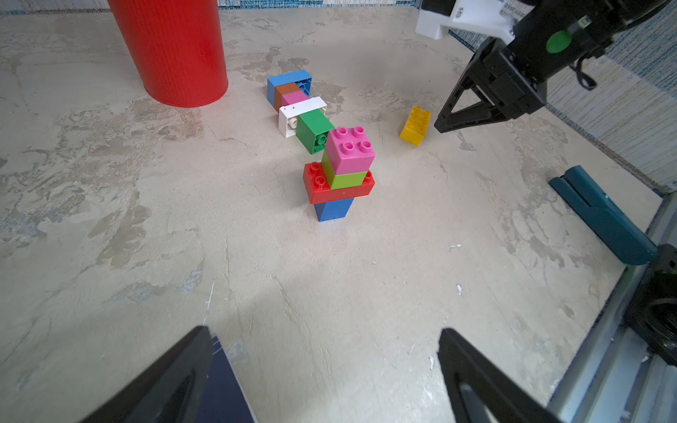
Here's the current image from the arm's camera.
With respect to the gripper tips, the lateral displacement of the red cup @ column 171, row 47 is 17 centimetres left.
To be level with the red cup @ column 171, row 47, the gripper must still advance 24 centimetres.
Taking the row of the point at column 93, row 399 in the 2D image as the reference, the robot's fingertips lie above it.
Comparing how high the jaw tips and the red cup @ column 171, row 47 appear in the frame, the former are lower.
